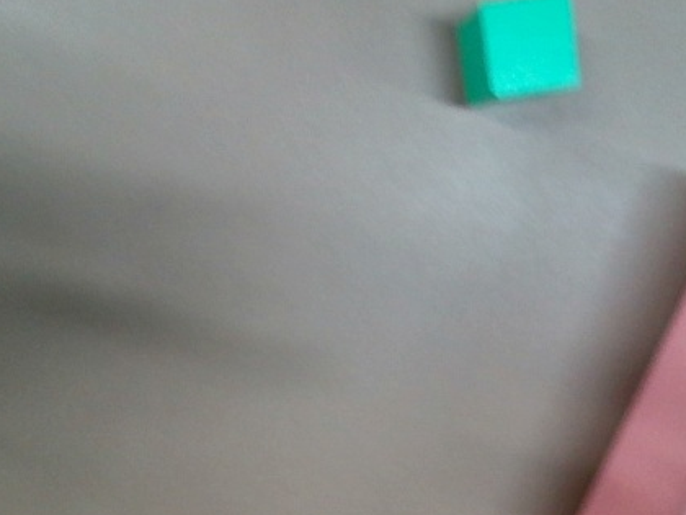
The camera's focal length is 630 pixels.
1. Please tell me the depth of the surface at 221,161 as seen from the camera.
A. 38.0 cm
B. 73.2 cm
A.
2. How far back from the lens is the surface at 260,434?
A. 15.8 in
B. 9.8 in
A.
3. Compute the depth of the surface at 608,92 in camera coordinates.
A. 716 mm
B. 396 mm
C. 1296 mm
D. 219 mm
B.
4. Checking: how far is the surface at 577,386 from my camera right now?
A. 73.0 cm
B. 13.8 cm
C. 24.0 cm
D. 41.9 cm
D.
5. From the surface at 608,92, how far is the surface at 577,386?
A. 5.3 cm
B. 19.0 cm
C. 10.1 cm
B.
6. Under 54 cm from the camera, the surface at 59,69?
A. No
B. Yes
B.
